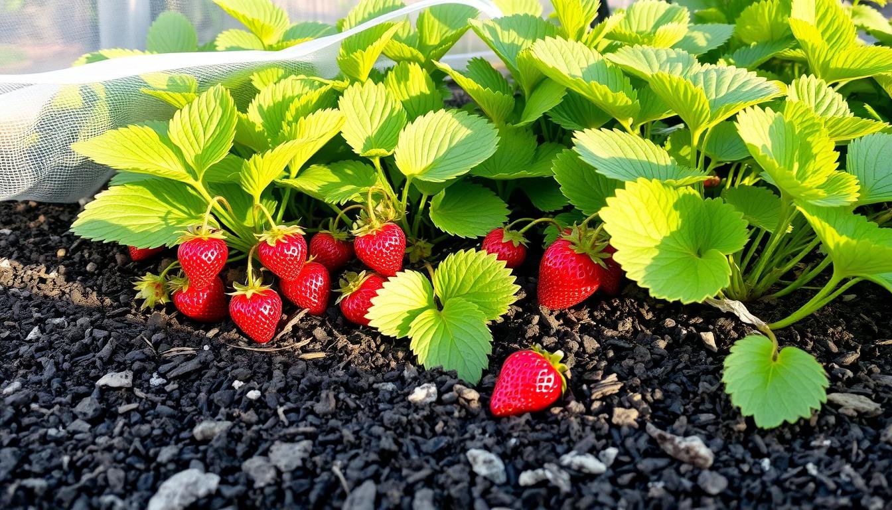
Tell me how far into the scene the point at (297,413) sits, measured from the camera. Use inches. Roughly is fine. Number only.
Answer: 18
what depth is the green stem at (816,301) at
Use inches. Roughly is fine. Number only.
Answer: 19
Compute the depth of the red strawberry on soil at (571,269) in camera coordinates. Use inches. Roughly is fine. Number only.
Answer: 20
how far away is the green leaf at (673,240) from the camera in this shot
Use inches. Roughly is fine. Number only.
Answer: 18
distance from the green stem at (816,301) to the red strawberry on soil at (571,269), in inches? Roughly is fine. Number only.
Answer: 5
From this vantage point, how far off is the cluster of strawberries, in inches? Roughly is fine. Number only.
Answer: 20
Is the small stone at (683,447) more than 9 inches from where the picture was taken?
Answer: Yep
